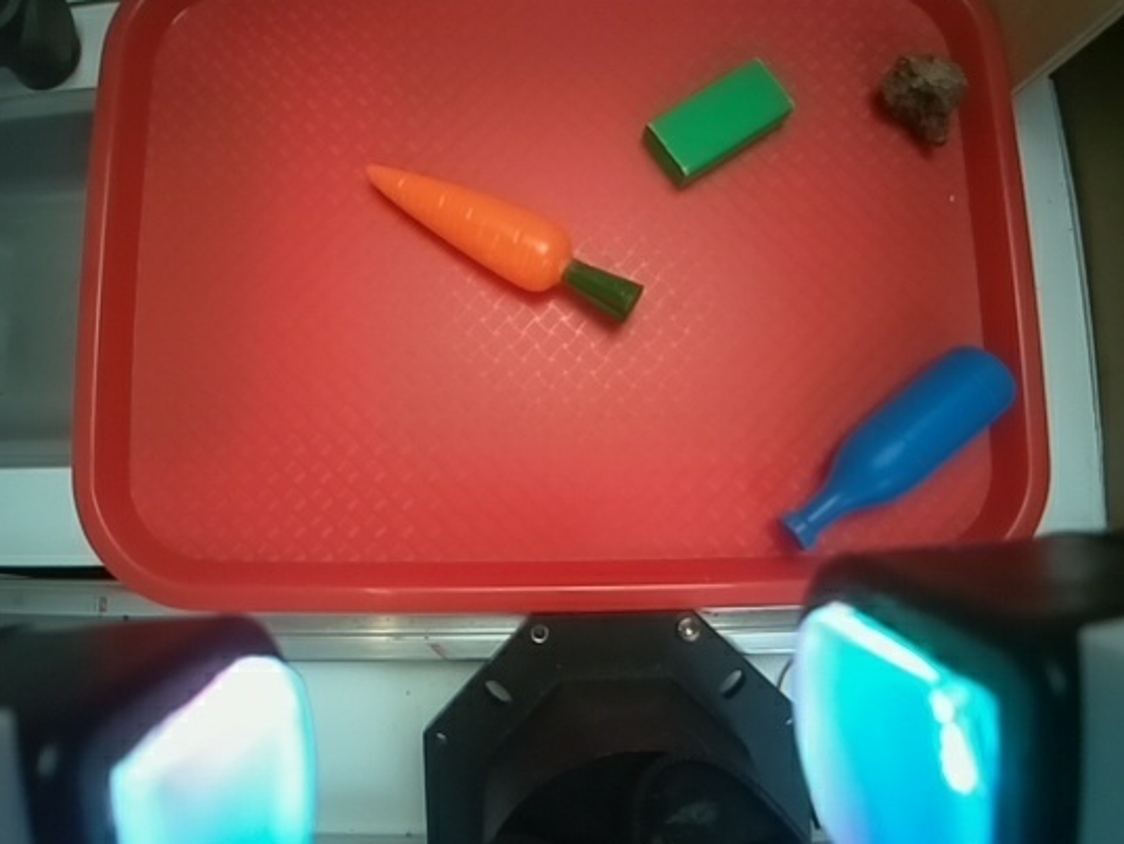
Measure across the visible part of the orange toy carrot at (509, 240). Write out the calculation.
Real size ~ 13.1 cm
Edge pixels: (366, 169), (636, 304)
Size in the image = sqrt((636 - 366)**2 + (304 - 169)**2) = 302 px
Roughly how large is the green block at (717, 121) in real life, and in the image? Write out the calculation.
Real size ~ 6.4 cm
Edge pixels: (659, 159), (779, 82)
Size in the image = sqrt((779 - 659)**2 + (159 - 82)**2) = 143 px
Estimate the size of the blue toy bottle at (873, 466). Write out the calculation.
Real size ~ 10.9 cm
Edge pixels: (790, 535), (1001, 363)
Size in the image = sqrt((1001 - 790)**2 + (535 - 363)**2) = 272 px
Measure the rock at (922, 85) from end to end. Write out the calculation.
Real size ~ 3.4 cm
Edge pixels: (907, 131), (934, 54)
Size in the image = sqrt((934 - 907)**2 + (131 - 54)**2) = 82 px
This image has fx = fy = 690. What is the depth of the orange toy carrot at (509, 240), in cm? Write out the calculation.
Depth = focal length * real size / size in the image = 690 * 13.1 / 302 = 29.9 cm
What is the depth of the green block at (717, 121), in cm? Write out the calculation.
Depth = focal length * real size / size in the image = 690 * 6.4 / 143 = 30.9 cm
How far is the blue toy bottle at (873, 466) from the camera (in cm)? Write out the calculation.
Depth = focal length * real size / size in the image = 690 * 10.9 / 272 = 27.7 cm
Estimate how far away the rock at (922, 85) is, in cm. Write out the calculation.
Depth = focal length * real size / size in the image = 690 * 3.4 / 82 = 28.6 cm
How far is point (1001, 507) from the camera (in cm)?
28.7
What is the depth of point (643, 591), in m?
0.28
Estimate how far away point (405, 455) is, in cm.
29.4
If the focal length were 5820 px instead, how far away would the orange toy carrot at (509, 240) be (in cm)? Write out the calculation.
Depth = focal length * real size / size in the image = 5820 * 13.1 / 302 = 252.5 cm
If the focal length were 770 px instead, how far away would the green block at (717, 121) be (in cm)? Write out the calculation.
Depth = focal length * real size / size in the image = 770 * 6.4 / 143 = 34.5 cm
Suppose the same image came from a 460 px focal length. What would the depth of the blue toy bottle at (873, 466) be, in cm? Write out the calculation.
Depth = focal length * real size / size in the image = 460 * 10.9 / 272 = 18.4 cm
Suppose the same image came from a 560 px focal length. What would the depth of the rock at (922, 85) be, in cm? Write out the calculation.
Depth = focal length * real size / size in the image = 560 * 3.4 / 82 = 23.2 cm
